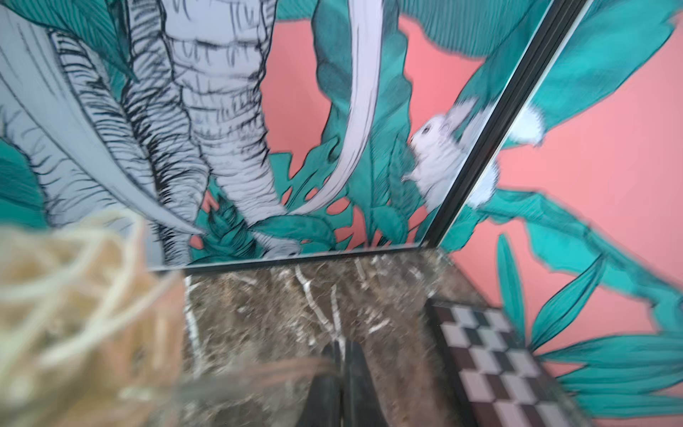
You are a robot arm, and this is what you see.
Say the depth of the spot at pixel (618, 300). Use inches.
13.3 inches or so.

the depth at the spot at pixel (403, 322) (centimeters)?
The camera is 38.5 centimeters from the spot at pixel (403, 322).

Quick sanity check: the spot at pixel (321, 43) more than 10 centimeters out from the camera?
yes

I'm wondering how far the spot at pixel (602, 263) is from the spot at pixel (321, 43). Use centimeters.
Looks like 48.9 centimeters.

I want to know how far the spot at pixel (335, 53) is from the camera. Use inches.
Roughly 11.7 inches from the viewpoint.

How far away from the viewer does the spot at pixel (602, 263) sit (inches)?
Its depth is about 13.9 inches.

